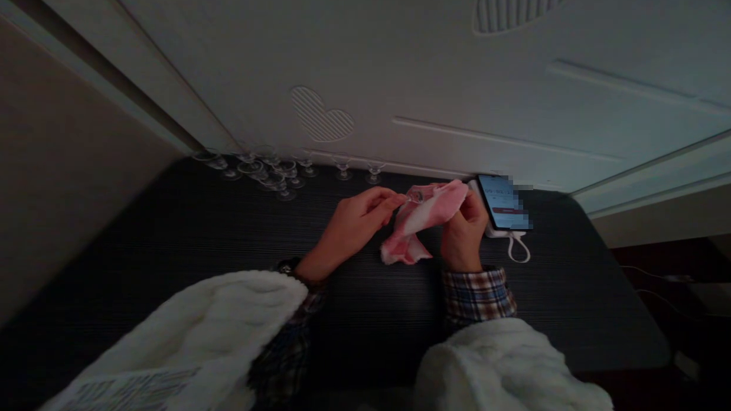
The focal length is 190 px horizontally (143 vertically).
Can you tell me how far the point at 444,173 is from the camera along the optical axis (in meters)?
0.327

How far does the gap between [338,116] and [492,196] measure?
298mm

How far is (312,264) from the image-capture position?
18.9 centimetres

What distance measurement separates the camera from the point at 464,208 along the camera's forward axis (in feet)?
0.701

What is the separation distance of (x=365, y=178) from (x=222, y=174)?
9.08 inches

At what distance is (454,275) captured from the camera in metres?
0.206

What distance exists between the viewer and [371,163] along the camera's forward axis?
0.306 m

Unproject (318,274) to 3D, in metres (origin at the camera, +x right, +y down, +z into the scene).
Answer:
(-0.043, 0.087, 0.189)

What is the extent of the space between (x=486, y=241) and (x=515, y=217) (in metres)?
0.072

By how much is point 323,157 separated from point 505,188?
1.093 ft

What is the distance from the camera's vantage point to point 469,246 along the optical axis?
19.4 cm

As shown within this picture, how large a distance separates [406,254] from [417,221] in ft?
0.246

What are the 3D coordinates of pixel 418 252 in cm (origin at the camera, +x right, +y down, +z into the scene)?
(7.1, 8.4, 24.2)

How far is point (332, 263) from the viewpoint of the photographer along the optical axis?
192mm

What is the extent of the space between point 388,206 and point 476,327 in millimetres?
188

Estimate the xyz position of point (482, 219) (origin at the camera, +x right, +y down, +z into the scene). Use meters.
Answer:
(0.138, 0.022, 0.201)

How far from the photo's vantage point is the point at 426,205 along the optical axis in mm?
203

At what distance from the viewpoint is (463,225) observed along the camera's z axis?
0.624ft
